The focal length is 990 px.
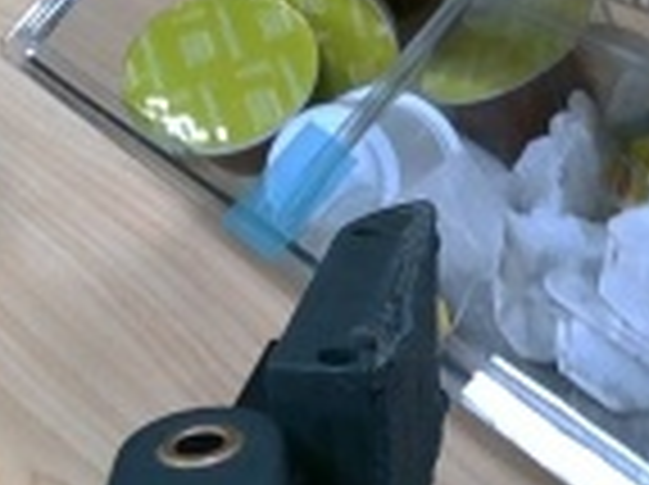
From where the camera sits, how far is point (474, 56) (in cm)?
27.3

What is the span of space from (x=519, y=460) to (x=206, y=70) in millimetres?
134

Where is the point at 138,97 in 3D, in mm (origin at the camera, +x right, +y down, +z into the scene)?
(-47, -38, 275)

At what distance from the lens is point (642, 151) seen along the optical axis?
22.6cm

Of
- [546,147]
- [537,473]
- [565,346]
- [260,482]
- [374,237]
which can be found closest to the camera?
[260,482]

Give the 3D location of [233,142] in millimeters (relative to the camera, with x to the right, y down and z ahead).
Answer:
(-22, -26, 263)

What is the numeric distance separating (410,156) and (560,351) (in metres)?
0.07

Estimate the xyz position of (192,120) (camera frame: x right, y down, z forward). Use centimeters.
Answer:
(-3.2, -3.2, 26.9)

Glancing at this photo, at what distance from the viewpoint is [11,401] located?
12.75 inches

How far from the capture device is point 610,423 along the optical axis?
0.19 meters

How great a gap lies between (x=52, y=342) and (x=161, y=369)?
43 millimetres

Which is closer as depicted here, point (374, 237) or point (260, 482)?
point (260, 482)

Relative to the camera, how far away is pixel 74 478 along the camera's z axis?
296mm

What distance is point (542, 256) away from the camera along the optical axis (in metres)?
0.21

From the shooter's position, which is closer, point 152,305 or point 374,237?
point 374,237

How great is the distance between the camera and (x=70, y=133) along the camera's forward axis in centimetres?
42.8

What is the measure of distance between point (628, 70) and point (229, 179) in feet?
0.34

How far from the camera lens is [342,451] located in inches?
2.96

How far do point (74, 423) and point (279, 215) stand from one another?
0.12 meters

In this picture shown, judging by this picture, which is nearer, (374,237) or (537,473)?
(374,237)

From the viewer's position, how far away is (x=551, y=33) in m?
0.26

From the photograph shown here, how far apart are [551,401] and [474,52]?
0.12m

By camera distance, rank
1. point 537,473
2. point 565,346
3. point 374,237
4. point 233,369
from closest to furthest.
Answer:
point 374,237, point 565,346, point 537,473, point 233,369
